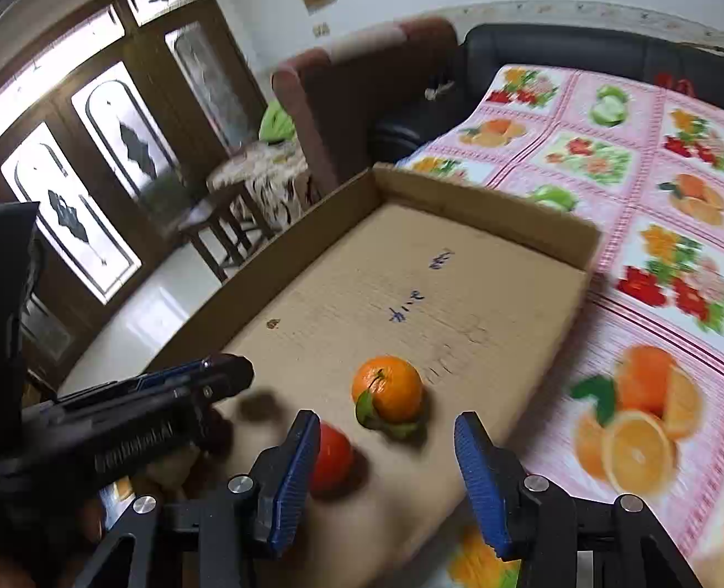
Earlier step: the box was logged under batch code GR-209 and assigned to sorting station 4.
What's the camera's distance to the tomato seen at [330, 457]? Report lengths in mm. Just the number.
=> 139
distance camera the point at [143, 329]
Report lengths in mm. Just the number.
=> 2082
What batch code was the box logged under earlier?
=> The box was logged under batch code GR-209.
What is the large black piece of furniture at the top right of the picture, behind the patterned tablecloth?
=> A black sofa
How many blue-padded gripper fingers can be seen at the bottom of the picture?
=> There are two blue-padded gripper fingers.
How far back from the lens is the tangerine seen at [388, 388]? Report lengths in mm. Just the number.
=> 149
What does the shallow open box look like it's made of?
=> Brown cardboard
Depth to the point at [554, 504], please. Report lengths in mm. Just the number.
=> 59
